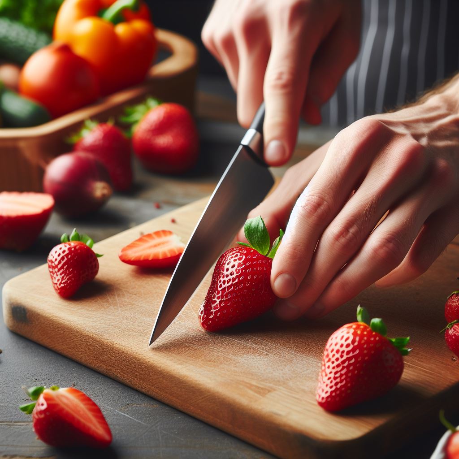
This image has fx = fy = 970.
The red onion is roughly 5 centimetres across.
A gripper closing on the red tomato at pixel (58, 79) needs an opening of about 7 centimetres.
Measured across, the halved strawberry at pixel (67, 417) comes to 3 centimetres.
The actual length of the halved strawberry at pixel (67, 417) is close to 4 centimetres.
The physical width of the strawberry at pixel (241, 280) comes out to 4 centimetres.
